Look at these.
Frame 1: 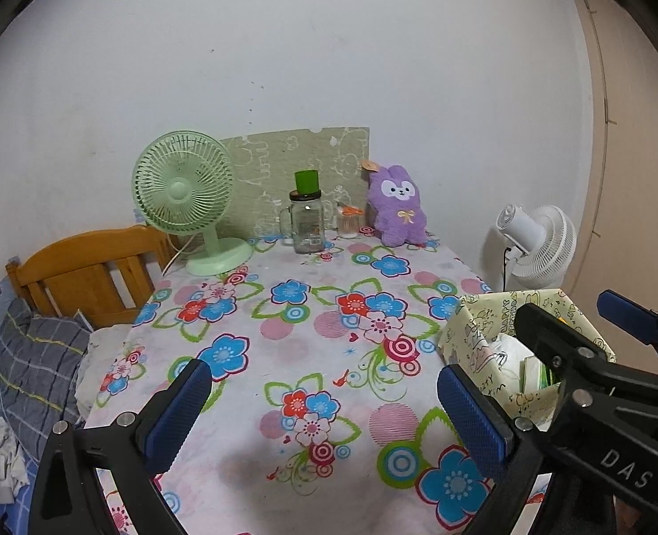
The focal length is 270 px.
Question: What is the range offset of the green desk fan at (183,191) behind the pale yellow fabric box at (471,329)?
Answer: ~17.7 cm

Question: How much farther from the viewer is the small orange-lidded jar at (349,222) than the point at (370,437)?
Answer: ~42.8 cm

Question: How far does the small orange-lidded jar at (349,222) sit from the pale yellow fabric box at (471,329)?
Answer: ~46.6 cm

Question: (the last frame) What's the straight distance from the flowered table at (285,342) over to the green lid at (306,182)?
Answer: ~34.3 cm

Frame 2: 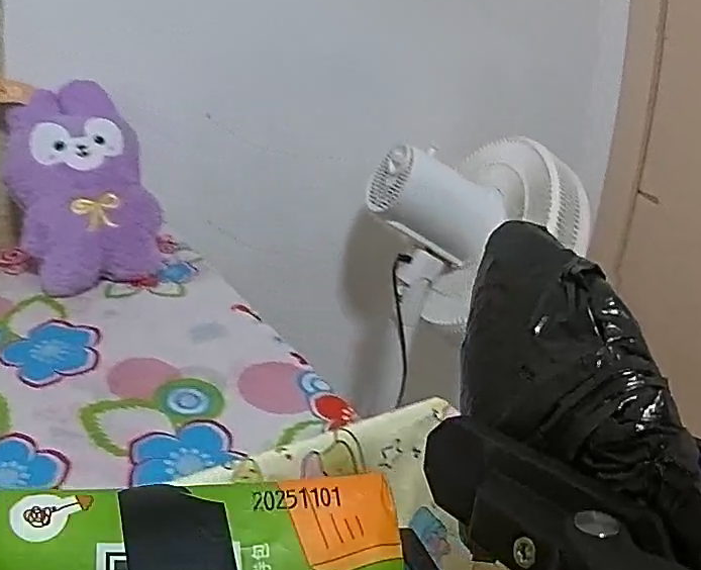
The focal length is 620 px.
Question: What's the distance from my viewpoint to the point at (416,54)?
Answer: ~83.9 cm

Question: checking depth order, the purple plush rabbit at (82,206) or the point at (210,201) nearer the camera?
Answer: the purple plush rabbit at (82,206)

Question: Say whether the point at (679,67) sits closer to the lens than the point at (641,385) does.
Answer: no

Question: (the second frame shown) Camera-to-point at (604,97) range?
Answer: ~108.3 cm

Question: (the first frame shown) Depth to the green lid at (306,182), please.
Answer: ~56.6 cm

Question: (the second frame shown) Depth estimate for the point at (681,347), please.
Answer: ~105.6 cm

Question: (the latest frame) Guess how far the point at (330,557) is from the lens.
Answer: ~9.5 cm

